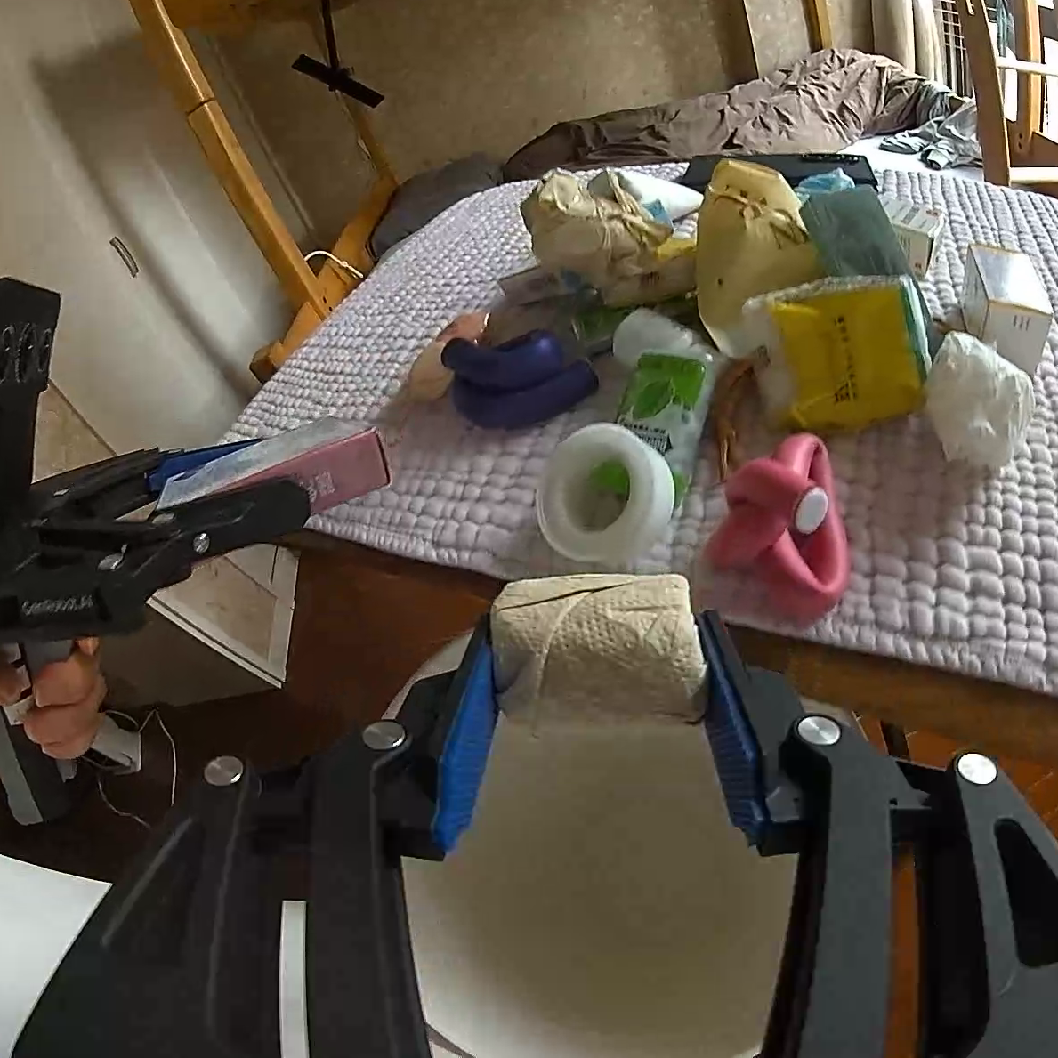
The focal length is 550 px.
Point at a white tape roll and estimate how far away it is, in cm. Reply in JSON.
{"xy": [566, 493], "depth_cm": 21.2}
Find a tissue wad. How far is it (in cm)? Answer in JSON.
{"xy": [581, 646], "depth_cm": 10.3}
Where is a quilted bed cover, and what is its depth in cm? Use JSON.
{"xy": [1036, 569], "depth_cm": 15.6}
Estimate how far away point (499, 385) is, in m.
0.26
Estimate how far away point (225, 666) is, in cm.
113.5
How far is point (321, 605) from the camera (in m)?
1.38
